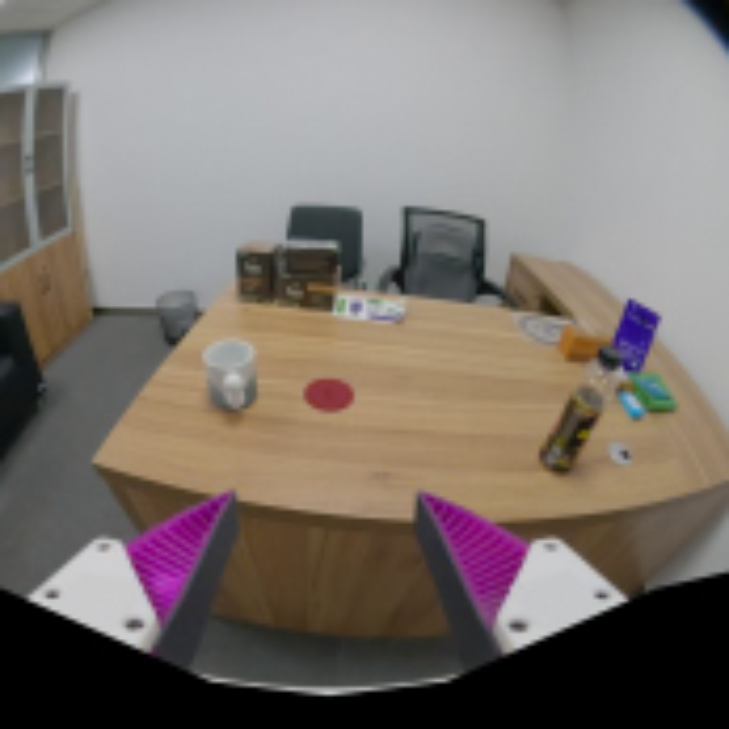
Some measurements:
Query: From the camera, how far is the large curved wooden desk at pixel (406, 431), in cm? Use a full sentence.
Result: From the viewpoint of this photo, the large curved wooden desk at pixel (406, 431) is 61.9 cm away.
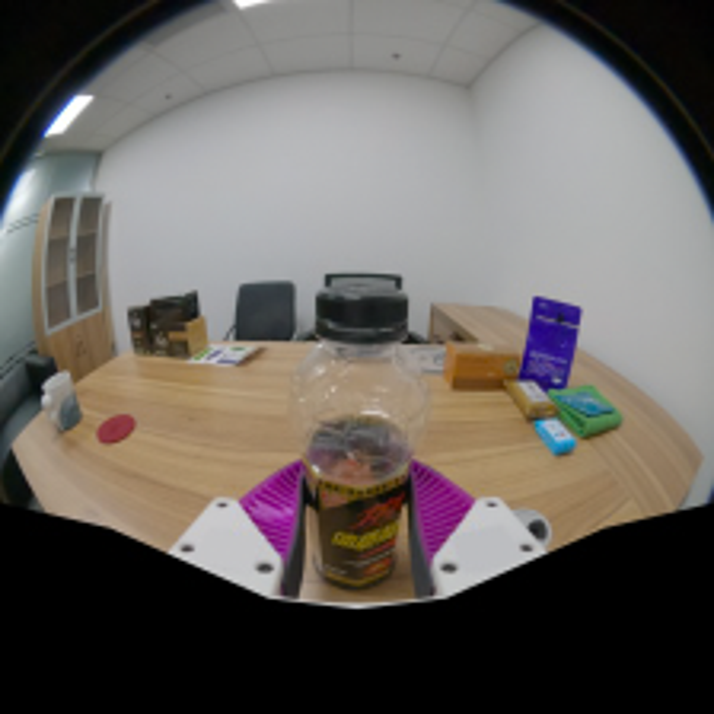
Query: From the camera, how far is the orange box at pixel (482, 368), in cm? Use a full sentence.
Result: From the viewpoint of this photo, the orange box at pixel (482, 368) is 51.0 cm away.
